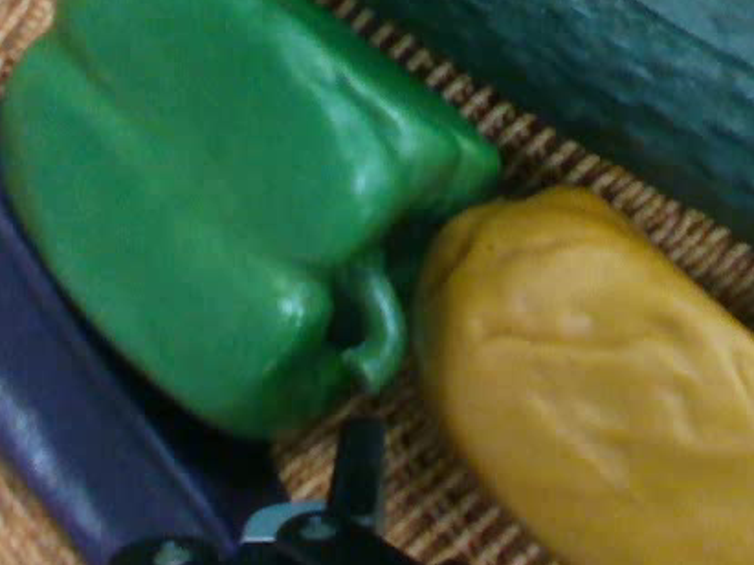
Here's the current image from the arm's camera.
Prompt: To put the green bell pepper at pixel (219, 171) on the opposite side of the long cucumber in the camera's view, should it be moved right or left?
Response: Right

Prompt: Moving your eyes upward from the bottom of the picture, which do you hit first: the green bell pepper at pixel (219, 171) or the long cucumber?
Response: The green bell pepper

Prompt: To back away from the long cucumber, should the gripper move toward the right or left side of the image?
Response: Left

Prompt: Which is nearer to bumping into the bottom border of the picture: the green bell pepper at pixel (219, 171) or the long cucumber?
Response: The green bell pepper

